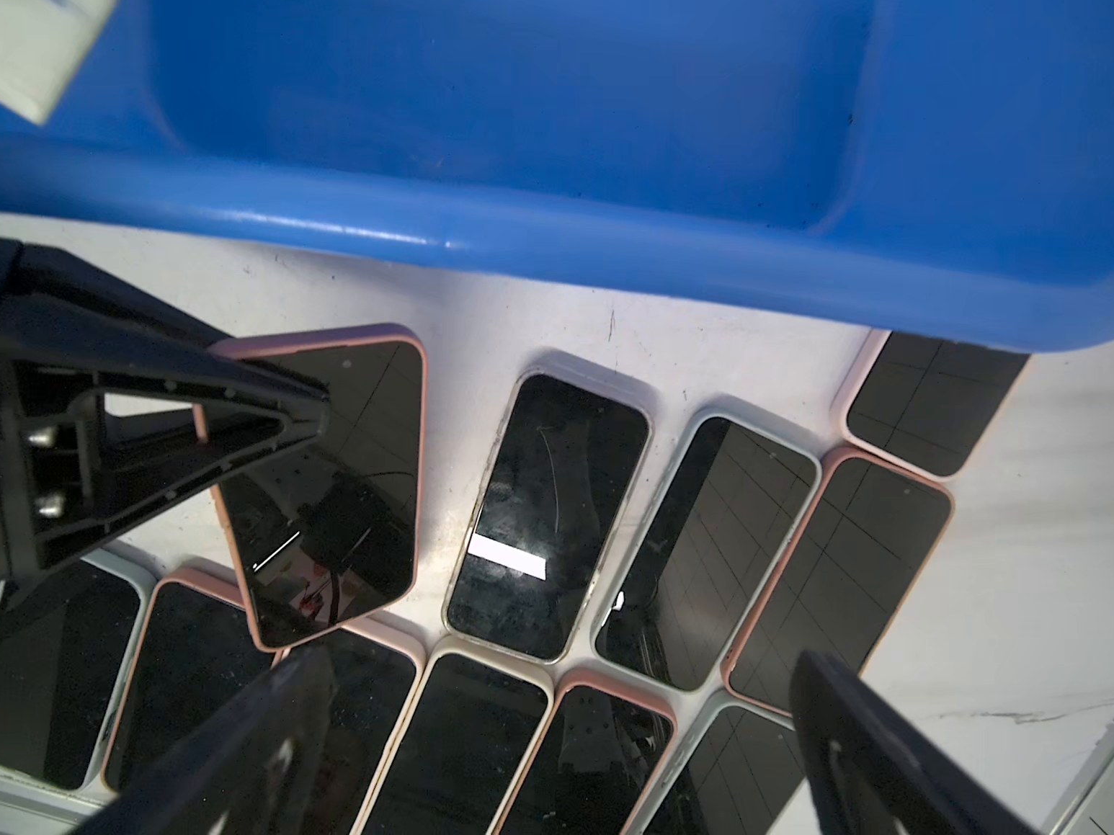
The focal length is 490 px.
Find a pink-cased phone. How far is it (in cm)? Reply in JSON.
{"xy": [841, 454], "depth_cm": 25.5}
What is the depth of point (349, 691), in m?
0.272
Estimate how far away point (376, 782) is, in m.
0.285
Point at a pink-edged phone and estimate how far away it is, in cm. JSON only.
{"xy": [875, 518], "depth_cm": 26.1}
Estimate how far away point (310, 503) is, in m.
0.179
